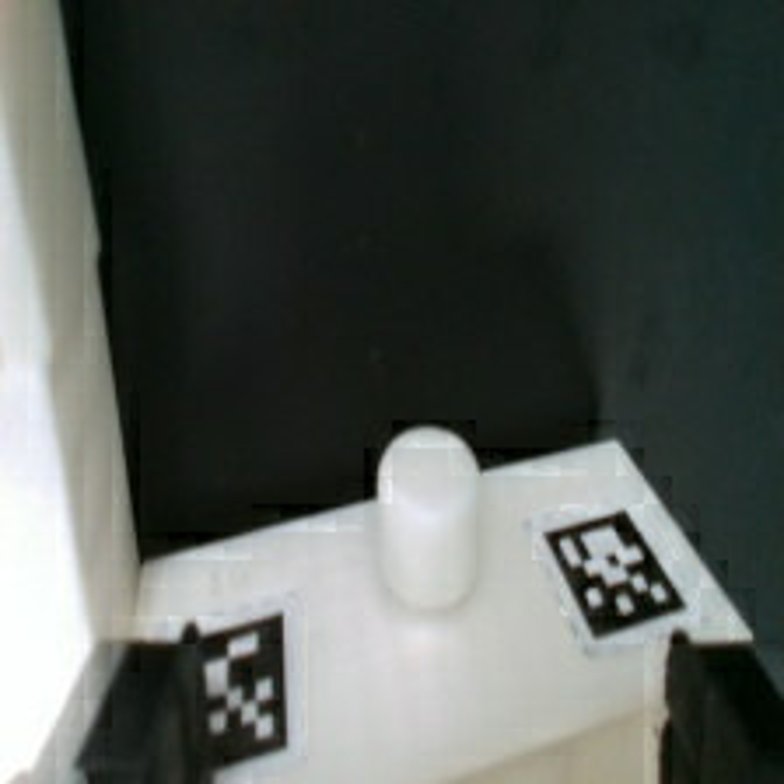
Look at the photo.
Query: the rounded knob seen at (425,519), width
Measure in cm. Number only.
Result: 1.7
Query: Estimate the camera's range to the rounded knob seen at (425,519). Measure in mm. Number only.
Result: 90
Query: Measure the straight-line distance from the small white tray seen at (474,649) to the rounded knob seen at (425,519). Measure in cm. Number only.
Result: 1.5
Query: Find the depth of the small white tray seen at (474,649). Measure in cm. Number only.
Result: 9.3
